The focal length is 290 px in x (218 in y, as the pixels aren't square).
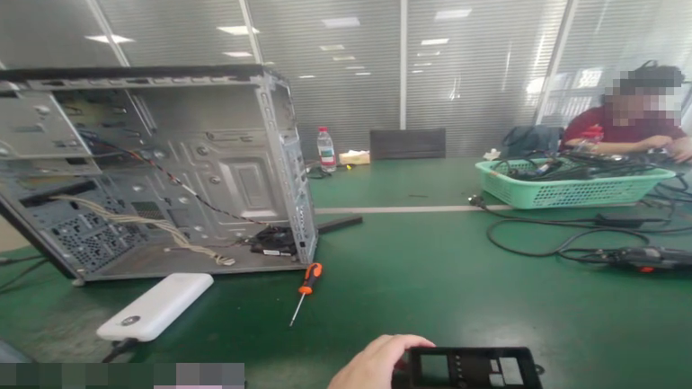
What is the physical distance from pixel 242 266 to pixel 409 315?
1.055ft

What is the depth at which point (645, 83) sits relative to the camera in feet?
4.643

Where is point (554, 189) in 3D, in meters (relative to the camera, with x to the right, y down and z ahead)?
(0.487, -0.017, 0.645)

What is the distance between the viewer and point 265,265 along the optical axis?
50.6 centimetres

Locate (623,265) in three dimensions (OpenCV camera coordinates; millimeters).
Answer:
(432, 141, 386)

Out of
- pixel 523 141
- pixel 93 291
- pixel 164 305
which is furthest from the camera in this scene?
pixel 523 141

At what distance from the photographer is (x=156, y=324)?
342 mm

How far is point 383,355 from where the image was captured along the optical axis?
0.657 ft

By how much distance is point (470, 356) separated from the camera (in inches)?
8.95

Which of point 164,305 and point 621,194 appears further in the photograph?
point 621,194

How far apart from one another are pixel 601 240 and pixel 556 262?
0.150 metres

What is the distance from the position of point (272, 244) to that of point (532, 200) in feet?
2.009

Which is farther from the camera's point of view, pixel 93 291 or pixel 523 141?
pixel 523 141

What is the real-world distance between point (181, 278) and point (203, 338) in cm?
16.3

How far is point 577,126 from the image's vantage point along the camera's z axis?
60.17 inches

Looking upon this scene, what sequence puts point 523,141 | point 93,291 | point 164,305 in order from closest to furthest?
point 164,305 → point 93,291 → point 523,141

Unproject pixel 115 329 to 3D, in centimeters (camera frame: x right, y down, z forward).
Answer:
(-27.7, 21.4, 32.8)

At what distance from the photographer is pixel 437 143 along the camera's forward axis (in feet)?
6.141

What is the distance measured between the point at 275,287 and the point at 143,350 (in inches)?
7.08

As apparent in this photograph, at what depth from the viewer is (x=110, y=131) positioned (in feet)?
1.785

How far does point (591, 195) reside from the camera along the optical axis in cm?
65.8

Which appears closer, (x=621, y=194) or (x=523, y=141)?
(x=621, y=194)

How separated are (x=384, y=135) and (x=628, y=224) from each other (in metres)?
1.508
